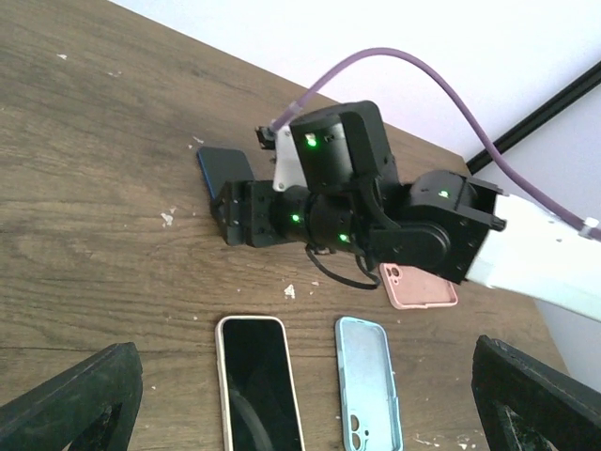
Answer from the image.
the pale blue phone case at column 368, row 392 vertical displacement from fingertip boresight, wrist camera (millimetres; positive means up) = -278
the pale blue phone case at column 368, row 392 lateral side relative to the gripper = right
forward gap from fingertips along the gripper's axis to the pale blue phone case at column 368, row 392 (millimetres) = 233
